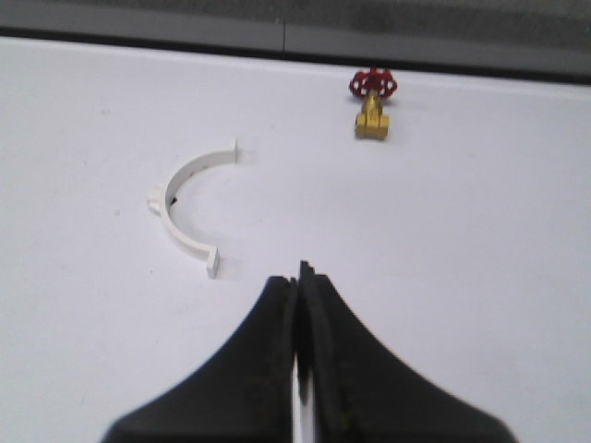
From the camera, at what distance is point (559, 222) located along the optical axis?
431 millimetres

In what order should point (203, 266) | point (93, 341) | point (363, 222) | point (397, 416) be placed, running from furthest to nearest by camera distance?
point (363, 222), point (203, 266), point (93, 341), point (397, 416)

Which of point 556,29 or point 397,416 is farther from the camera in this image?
point 556,29

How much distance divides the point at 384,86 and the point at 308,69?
0.345ft

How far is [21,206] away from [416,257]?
14.40 inches

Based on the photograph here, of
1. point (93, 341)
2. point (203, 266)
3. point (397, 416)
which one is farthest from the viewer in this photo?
point (203, 266)

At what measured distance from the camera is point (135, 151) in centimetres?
46.8

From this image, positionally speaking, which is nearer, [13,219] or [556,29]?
[13,219]

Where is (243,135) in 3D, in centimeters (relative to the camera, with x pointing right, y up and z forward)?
(-5.7, 7.1, 48.8)

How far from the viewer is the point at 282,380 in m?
0.072

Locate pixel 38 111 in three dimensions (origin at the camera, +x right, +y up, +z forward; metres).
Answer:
(-0.281, 0.098, 0.498)

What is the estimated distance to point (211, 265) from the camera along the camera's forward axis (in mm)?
377

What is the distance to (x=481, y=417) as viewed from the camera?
0.202 ft

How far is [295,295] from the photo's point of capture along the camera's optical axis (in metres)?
0.112

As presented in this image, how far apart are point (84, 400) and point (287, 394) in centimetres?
32.1

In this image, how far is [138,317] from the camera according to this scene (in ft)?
1.201

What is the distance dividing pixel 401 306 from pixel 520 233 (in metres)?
0.140

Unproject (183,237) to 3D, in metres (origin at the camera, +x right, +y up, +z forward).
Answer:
(-0.097, -0.031, 0.390)

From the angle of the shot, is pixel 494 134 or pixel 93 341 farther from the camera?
pixel 494 134

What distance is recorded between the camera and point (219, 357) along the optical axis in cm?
7.9

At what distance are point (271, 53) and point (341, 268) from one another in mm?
307

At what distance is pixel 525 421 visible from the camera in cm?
32.9

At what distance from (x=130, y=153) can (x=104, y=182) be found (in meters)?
0.042
